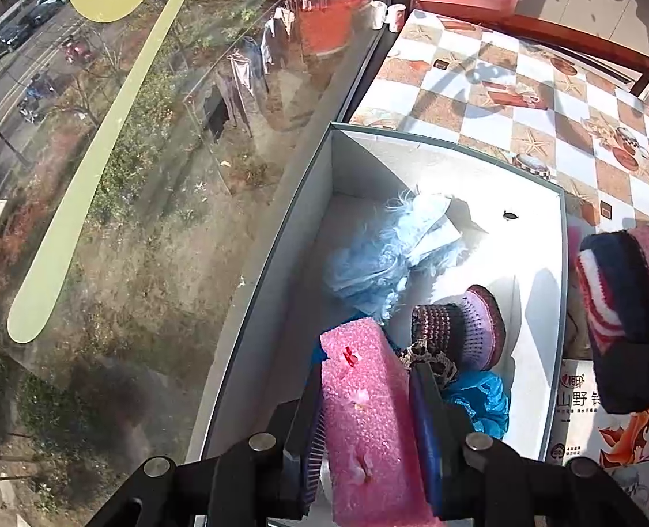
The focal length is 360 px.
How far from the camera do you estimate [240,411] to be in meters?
0.22

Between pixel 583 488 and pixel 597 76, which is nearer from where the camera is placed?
pixel 583 488

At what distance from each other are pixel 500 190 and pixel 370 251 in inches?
4.97

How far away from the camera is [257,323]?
0.23m

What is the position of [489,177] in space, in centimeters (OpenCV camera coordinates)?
(13.6, -7.5, 26.7)

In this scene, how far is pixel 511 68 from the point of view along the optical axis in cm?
44.0

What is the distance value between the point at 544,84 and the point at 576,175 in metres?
0.19

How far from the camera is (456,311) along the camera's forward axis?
0.26m

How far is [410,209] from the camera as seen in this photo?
0.30m

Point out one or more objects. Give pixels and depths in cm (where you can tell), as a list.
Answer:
- blue cloth (479, 400): 23.6 cm
- small purple knitted hat (464, 319): 25.2 cm
- big window (90, 181)
- pink foam block (372, 429): 8.4 cm
- white open box (557, 296): 21.0 cm

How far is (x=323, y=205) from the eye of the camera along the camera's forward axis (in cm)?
32.9

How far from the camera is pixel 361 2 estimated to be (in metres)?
1.03

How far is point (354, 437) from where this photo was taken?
0.08m

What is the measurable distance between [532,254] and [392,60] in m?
0.35

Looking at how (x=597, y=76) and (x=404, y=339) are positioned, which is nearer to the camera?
(x=404, y=339)

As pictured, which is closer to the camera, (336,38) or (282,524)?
(282,524)

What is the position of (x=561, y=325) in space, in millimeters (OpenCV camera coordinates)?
(156, 39, 194)

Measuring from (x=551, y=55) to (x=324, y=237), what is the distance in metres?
0.53
